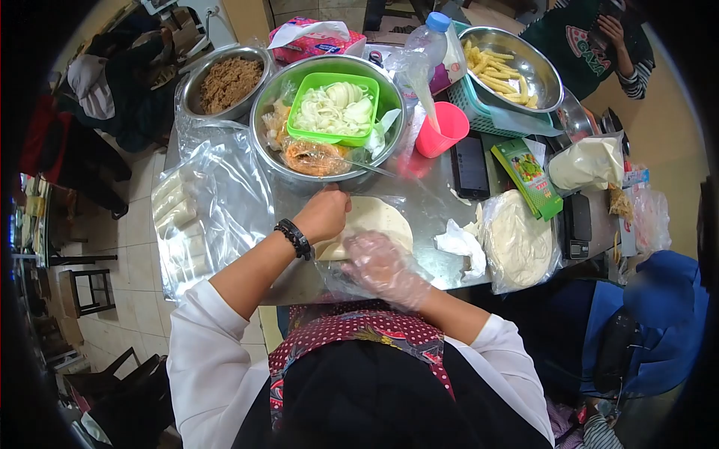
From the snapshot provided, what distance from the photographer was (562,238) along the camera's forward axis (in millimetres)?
427

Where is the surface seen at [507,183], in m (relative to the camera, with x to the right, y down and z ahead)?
(0.328, -0.116, 0.445)

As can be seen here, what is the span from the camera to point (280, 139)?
35.3 centimetres

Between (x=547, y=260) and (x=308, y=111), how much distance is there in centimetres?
59.9

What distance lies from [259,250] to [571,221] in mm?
670

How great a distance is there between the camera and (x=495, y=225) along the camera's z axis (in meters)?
0.40

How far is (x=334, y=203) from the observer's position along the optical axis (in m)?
0.33

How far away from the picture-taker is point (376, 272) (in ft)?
1.09

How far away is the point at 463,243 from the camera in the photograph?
1.335ft

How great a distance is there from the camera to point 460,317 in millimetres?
328

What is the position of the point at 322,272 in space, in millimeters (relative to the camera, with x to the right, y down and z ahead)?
(-70, 65, 384)

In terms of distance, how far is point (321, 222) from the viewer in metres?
0.32

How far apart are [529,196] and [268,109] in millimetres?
554

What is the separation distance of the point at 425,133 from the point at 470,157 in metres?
0.11

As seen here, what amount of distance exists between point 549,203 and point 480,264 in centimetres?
22.0

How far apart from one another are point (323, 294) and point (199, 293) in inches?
8.42

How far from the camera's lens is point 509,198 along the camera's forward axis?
405mm

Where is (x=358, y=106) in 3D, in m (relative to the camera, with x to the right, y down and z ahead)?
(-0.011, -0.234, 0.377)
